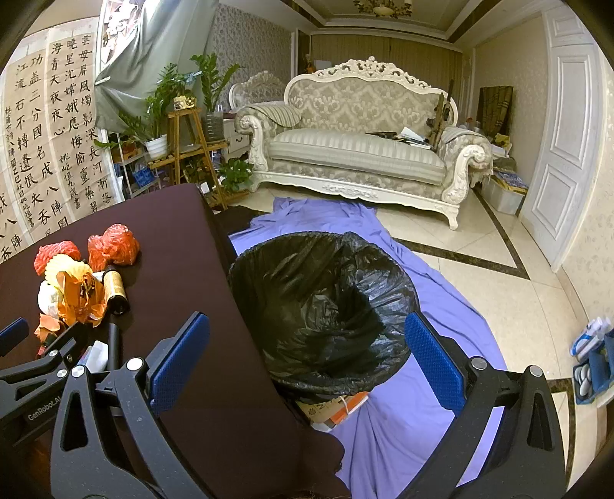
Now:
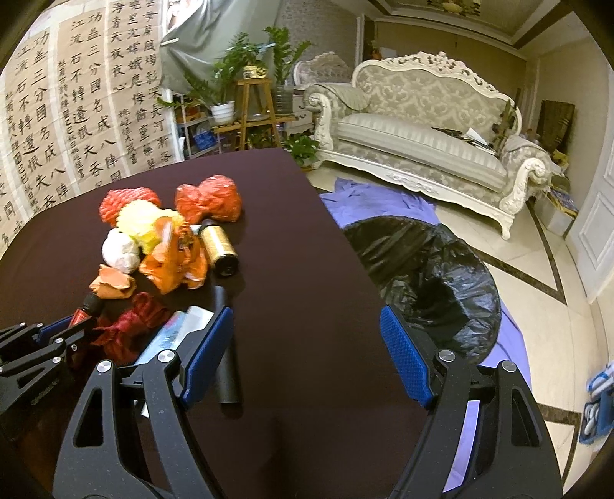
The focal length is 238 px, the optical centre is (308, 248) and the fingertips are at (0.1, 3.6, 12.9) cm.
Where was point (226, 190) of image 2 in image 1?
[120, 237]
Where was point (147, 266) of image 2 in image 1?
[60, 311]
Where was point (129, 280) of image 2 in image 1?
[60, 323]
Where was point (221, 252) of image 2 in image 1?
[112, 294]
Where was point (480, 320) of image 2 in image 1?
[395, 326]
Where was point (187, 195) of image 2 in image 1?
[94, 245]
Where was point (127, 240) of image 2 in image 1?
[53, 291]
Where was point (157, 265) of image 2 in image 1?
[64, 310]
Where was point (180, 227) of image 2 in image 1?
[83, 276]
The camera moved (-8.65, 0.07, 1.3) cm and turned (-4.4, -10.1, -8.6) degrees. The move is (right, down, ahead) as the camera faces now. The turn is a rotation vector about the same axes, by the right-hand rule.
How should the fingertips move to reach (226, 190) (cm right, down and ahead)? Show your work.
Match in image 1: (120, 237)
Lens distortion: too large to triangulate
Estimated depth ≈ 23.1 cm
Right of the camera ≈ -8.4 cm
Down from the camera ≈ -6.0 cm
Offset = (right, down, depth) - fingertips = (-8.4, -6.0, 23.1) - (0.1, 3.6, 12.9) = (-8.5, -9.6, 10.2) cm
If I closed now, would that point be between the fingertips? no
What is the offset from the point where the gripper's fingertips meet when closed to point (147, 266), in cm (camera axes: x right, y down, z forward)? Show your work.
Match in image 1: (60, 311)
Lens distortion: too large to triangulate
Estimated depth ≈ 14.4 cm
Right of the camera ≈ -11.8 cm
Down from the camera ≈ 1.3 cm
Offset = (right, down, depth) - fingertips = (-11.8, 1.3, 14.4) - (0.1, 3.6, 12.9) = (-11.9, -2.3, 1.5) cm
If I closed now, would that point be between the fingertips? no
